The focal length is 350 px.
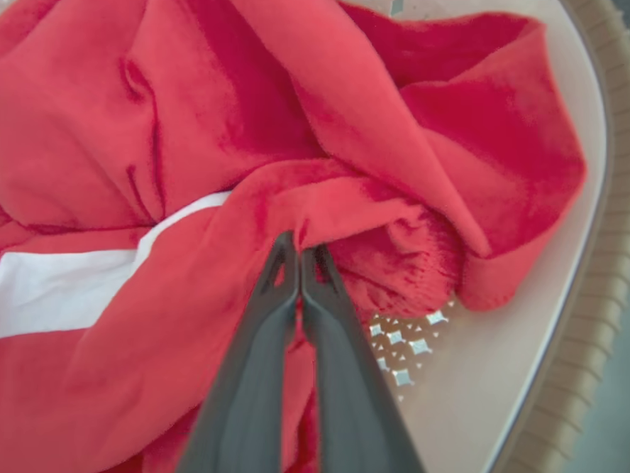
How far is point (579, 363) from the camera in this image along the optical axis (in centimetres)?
7.8

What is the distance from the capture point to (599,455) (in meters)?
0.28

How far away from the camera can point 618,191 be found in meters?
0.09

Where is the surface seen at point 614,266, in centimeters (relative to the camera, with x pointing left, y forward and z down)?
(-7.1, 8.5, 0.7)

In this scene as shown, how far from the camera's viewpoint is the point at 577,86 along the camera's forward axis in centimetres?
10.7

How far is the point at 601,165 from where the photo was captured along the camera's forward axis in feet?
0.32

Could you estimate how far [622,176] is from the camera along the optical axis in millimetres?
95

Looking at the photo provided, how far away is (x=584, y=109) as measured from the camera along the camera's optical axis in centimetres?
10.5

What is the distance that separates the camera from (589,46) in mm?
105

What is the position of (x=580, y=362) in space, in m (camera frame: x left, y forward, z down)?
(-0.057, 0.078, 0.027)

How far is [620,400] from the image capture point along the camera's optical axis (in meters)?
0.29

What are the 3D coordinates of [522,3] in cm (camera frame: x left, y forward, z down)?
(-6.8, 11.3, -7.6)
